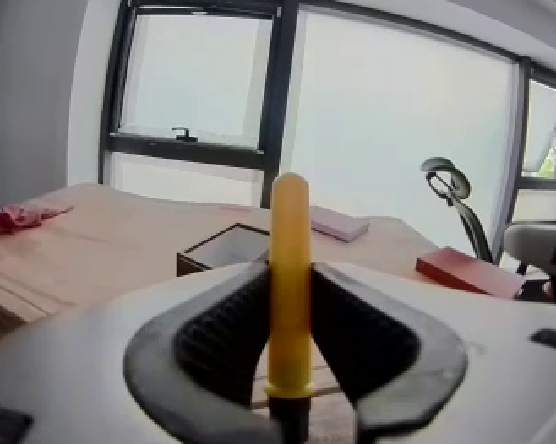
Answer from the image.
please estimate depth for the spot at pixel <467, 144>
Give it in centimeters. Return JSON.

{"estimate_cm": 134.8}

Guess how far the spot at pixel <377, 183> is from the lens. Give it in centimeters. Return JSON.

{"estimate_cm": 139.9}

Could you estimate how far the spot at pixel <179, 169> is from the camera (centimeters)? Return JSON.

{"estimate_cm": 131.5}

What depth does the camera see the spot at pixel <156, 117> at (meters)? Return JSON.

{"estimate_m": 1.220}

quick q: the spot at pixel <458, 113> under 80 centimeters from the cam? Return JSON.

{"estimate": false}

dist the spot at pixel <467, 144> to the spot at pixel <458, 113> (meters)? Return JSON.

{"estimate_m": 0.208}

